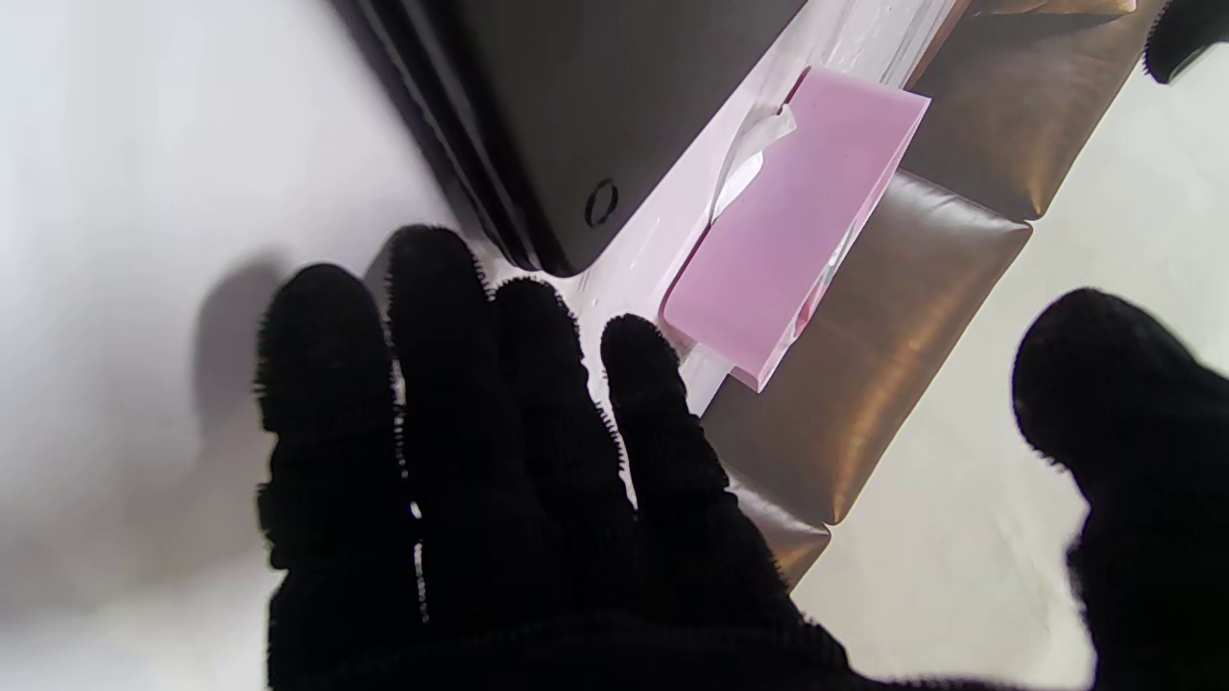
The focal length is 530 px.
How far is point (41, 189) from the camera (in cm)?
6.3
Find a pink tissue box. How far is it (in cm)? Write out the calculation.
Pixel: (744, 296)
Endpoints: (711, 349), (876, 84)
Span in pixels = √((876 - 711)² + (349 - 84)²) = 312 px
Actual span ≈ 15.3 cm
Distance = focal length · actual span / span in pixels = 530 · 15.3 / 312 = 26.0 cm
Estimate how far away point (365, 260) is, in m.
0.107
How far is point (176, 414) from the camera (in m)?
0.091
